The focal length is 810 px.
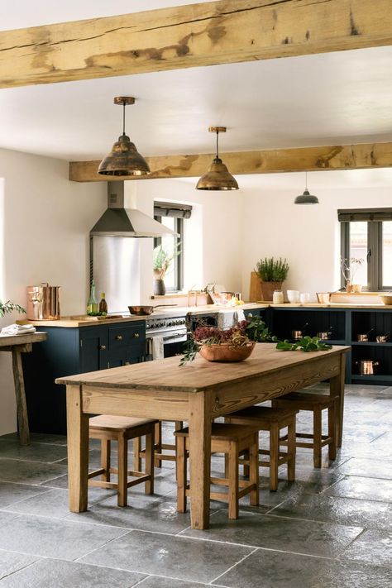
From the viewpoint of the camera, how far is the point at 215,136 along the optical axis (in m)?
6.51

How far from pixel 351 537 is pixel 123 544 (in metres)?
1.20

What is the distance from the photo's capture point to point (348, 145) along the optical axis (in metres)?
6.85

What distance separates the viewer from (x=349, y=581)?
11.9 ft

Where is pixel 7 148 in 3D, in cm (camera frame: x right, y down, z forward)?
(-166, -128, 711)

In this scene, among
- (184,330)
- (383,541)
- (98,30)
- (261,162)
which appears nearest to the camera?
(98,30)

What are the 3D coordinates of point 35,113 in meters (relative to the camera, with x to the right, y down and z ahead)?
(-1.10, -1.24, 5.60)

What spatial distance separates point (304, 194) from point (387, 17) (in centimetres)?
655

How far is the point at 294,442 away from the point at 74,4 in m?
3.31

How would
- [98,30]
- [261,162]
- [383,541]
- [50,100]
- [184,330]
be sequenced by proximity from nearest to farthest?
[98,30] < [383,541] < [50,100] < [261,162] < [184,330]

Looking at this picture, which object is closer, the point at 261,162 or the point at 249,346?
the point at 249,346

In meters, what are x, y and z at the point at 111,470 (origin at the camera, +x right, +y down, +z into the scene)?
(-0.54, 1.12, 5.16)

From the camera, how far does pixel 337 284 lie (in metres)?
11.2

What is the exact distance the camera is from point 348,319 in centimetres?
1024

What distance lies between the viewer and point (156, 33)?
3.41 meters

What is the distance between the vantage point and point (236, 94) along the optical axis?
4984 millimetres

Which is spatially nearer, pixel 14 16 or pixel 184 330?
pixel 14 16

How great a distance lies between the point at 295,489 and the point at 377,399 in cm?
406

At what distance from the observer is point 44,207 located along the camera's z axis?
7594 millimetres

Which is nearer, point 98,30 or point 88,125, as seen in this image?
point 98,30

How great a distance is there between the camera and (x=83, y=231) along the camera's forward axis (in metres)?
8.18

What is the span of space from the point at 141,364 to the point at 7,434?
2.47 metres

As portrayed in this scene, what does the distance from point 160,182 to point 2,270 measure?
2.94 metres
